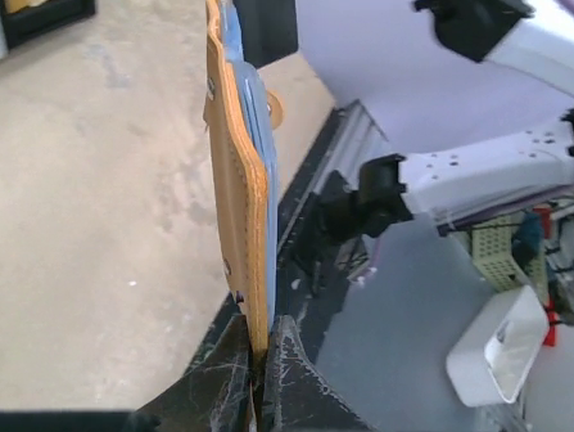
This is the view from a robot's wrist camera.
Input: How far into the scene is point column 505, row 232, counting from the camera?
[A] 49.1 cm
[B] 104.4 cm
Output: [B]
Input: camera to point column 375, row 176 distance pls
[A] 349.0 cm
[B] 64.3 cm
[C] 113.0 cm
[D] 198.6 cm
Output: [B]
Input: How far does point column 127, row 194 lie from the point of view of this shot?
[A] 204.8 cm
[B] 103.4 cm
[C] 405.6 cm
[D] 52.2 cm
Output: [D]
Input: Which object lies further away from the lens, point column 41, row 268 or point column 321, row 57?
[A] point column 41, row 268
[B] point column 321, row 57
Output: [B]
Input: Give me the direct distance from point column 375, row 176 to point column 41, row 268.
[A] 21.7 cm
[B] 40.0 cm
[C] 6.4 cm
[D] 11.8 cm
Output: [B]
